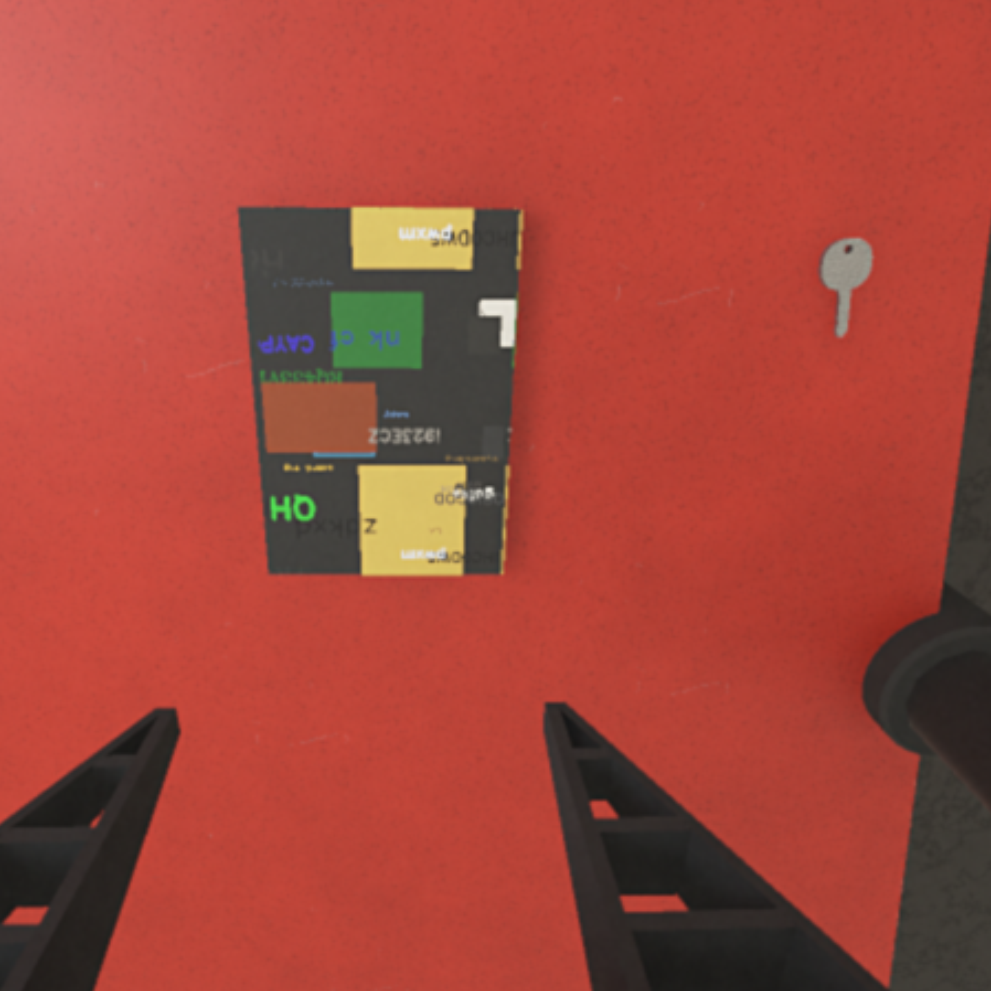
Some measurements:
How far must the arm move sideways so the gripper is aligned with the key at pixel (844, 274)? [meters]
Right: 0.208 m
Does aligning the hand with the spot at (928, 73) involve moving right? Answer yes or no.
Yes
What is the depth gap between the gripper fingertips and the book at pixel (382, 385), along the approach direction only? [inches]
~9.0 in
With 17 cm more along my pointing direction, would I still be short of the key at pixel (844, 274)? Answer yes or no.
Yes
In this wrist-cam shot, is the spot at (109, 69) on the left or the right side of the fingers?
Left
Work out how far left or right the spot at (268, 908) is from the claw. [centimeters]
Left: 9.3 cm
